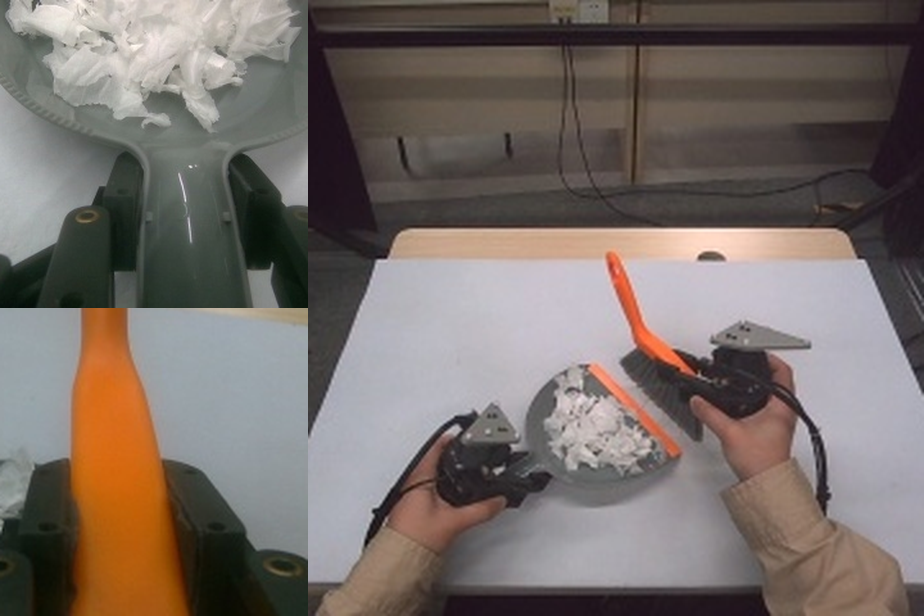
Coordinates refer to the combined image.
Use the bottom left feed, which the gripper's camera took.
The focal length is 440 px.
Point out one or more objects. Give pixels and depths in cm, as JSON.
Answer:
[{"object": "handle", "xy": [116, 450], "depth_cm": 11.6}]

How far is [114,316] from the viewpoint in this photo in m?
0.168

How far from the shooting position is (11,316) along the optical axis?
0.430 metres

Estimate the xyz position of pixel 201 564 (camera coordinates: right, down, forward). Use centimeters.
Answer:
(0.8, 1.8, 8.0)

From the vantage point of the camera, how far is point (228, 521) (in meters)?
0.083

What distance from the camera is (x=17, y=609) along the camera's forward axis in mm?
59

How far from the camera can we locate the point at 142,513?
9.5 cm

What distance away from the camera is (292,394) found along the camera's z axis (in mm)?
294

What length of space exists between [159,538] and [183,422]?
0.198m

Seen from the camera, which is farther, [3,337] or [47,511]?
[3,337]

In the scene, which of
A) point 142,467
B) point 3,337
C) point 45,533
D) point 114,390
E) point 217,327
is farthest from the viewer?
point 3,337

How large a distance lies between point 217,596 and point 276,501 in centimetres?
15.9

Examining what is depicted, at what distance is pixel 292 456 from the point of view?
25.5 centimetres

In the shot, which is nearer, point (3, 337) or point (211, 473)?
point (211, 473)

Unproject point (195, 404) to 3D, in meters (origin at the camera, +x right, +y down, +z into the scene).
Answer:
(0.026, -0.038, 0.297)

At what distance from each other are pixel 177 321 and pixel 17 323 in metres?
0.157

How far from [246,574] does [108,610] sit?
0.98 inches

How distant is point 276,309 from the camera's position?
424 mm
